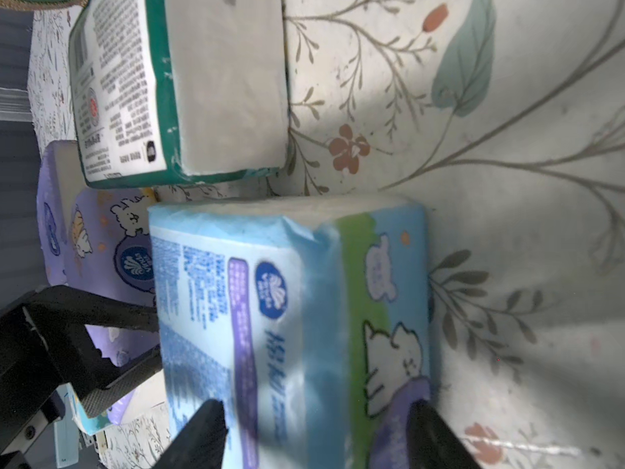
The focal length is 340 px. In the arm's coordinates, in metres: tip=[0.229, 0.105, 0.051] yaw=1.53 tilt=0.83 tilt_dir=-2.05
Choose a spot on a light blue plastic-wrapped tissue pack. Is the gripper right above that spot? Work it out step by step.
Light blue plastic-wrapped tissue pack: pixel (295, 327)
Where the gripper would land: (321, 419)
Error right in the image: about 0.002 m
Error up in the image: about 0.030 m
Image right, in the arm's axes = (cos(yaw), sin(yaw)) = (cos(1.53), sin(1.53)) = (0.041, 0.999)
Image up, in the arm's axes = (-sin(yaw), cos(yaw)) = (-0.999, 0.041)
Move = error right * image right + error up * image up = 0.002 * (0.041, 0.999) + 0.030 * (-0.999, 0.041) = (-0.030, 0.003) m
New position = tip + move = (0.229, 0.105) + (-0.030, 0.003) = (0.199, 0.108) m
Length of the move = sqrt((-0.030)^2 + 0.003^2) = 0.030 m
Lined up (within 0.02 m)? 0.030 >= 0.02, so no
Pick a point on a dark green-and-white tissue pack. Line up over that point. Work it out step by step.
Dark green-and-white tissue pack: pixel (216, 58)
Where the gripper would land: (321, 419)
Error right in the image: about -0.060 m
Error up in the image: about 0.103 m
Image right, in the arm's axes = (cos(yaw), sin(yaw)) = (cos(1.53), sin(1.53)) = (0.041, 0.999)
Image up, in the arm's axes = (-sin(yaw), cos(yaw)) = (-0.999, 0.041)
Move = error right * image right + error up * image up = -0.060 * (0.041, 0.999) + 0.103 * (-0.999, 0.041) = (-0.105, -0.056) m
New position = tip + move = (0.229, 0.105) + (-0.105, -0.056) = (0.124, 0.049) m
Length of the move = sqrt((-0.105)^2 + (-0.056)^2) = 0.119 m
Lined up already (within 0.02 m)? 0.119 >= 0.02, so no
